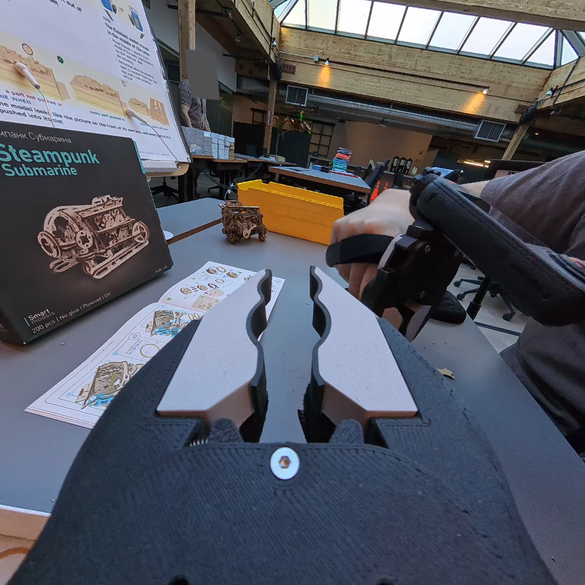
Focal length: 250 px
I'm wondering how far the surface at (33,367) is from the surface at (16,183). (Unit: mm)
About 153 millimetres
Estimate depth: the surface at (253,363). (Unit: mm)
About 77 millimetres
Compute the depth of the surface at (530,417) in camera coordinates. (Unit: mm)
About 262 millimetres
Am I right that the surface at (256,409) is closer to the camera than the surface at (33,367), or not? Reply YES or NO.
YES
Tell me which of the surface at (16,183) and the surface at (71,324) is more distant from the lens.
The surface at (71,324)
